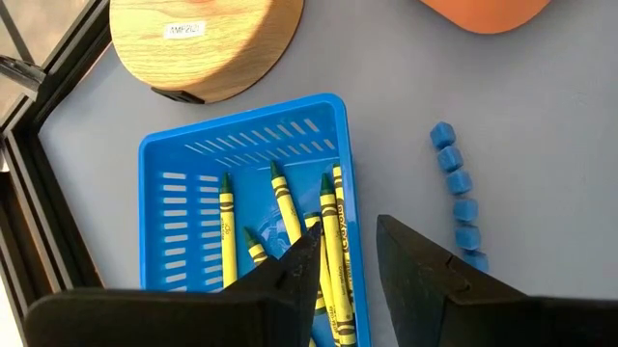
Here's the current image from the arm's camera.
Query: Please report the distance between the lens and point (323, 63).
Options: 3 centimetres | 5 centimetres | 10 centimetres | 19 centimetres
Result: 19 centimetres
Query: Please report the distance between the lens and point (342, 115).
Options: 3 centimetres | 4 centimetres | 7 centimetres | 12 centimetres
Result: 12 centimetres
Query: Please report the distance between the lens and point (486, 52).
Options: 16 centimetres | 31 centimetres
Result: 16 centimetres
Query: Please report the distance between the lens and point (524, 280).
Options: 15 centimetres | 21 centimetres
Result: 15 centimetres
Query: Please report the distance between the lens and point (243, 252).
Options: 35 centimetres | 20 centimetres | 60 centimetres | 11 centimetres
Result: 20 centimetres
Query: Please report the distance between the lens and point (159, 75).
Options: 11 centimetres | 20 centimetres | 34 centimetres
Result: 20 centimetres
